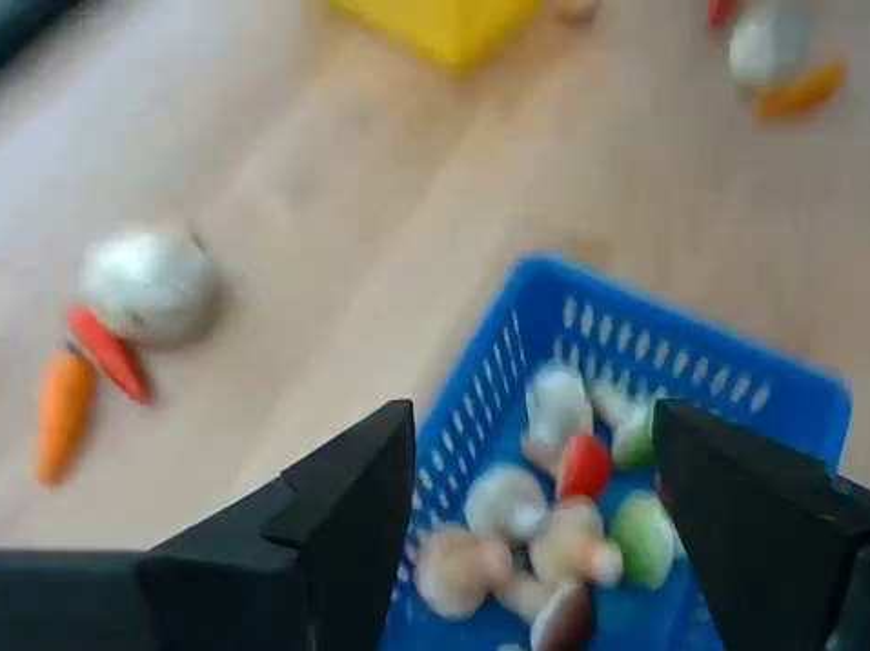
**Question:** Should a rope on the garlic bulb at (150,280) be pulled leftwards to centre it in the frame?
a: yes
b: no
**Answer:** b

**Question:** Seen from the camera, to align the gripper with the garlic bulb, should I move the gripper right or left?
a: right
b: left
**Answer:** b

